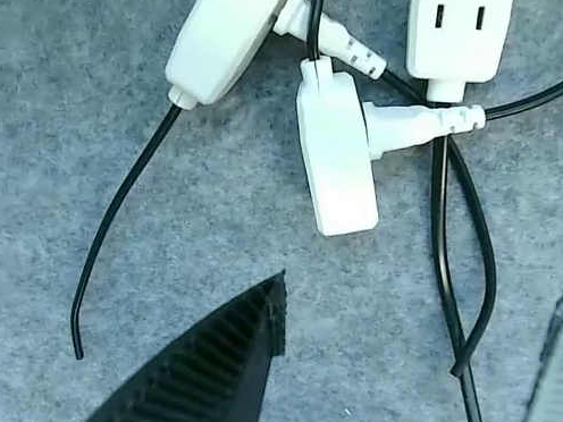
Note to self: check how much farther point column 31, row 349 is from the camera than point column 437, row 217. I need it in centimetres.

About 6.0 cm.

Depth-wise, point column 473, row 8 or point column 378, row 85: which comes first?

Point column 473, row 8.

Work out how far point column 445, row 251 is from the camera's viewpoint. I need it in centimetres.

About 19.8 cm.

